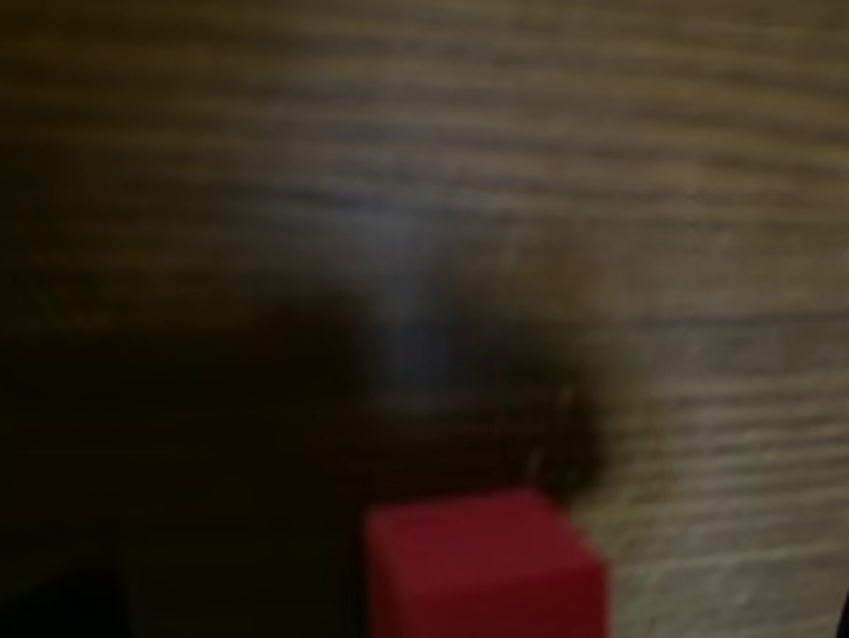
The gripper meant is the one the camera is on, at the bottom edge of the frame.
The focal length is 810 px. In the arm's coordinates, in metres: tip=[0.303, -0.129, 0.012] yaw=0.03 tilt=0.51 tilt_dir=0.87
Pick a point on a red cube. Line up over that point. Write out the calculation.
Red cube: pixel (485, 619)
Going straight down, the gripper lands at: (476, 614)
Offset right in the image ≈ -0.001 m
Offset up in the image ≈ 0.002 m
Image right, in the arm's axes = (cos(yaw), sin(yaw)) = (cos(0.03), sin(0.03)) = (1.000, 0.030)
Image up, in the arm's axes = (-sin(yaw), cos(yaw)) = (-0.030, 1.000)
Move = offset right * image right + offset up * image up = -0.001 * (1.000, 0.030) + 0.002 * (-0.030, 1.000) = (-0.001, 0.002) m
Goal = tip + move = (0.303, -0.129) + (-0.001, 0.002) = (0.302, -0.127) m
Length of the move = sqrt((-0.001)^2 + 0.002^2) = 0.002 m
Lined up before the move (within 0.02 m)? 0.002 < 0.02, so yes
